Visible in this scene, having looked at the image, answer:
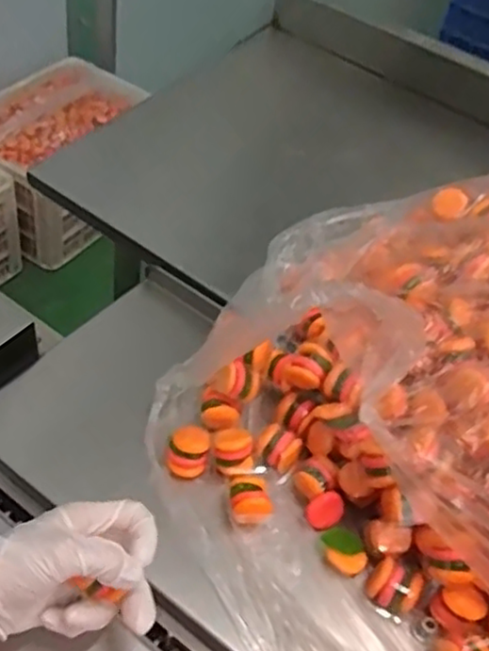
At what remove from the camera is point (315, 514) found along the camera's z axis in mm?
491

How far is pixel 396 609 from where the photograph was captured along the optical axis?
457 millimetres

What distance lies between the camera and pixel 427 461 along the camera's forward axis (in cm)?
44.5

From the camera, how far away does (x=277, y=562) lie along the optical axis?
465 millimetres

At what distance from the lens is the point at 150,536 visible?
39.7cm

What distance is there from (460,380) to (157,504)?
0.223 meters

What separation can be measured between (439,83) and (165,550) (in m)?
0.778

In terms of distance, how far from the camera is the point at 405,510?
467 millimetres

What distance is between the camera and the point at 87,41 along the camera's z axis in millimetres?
2075

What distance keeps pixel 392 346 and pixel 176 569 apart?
0.694 ft

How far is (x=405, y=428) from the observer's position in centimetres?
46.2

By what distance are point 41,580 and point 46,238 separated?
4.861 ft

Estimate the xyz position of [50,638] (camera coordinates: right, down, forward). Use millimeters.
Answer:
(-126, 204, 412)

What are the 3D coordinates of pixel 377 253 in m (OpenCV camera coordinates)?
(0.104, -0.053, 0.582)

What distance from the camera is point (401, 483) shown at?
0.478 metres

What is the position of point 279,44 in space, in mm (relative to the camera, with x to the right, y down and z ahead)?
(38, -346, 932)

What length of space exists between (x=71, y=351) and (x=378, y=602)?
31.3 centimetres
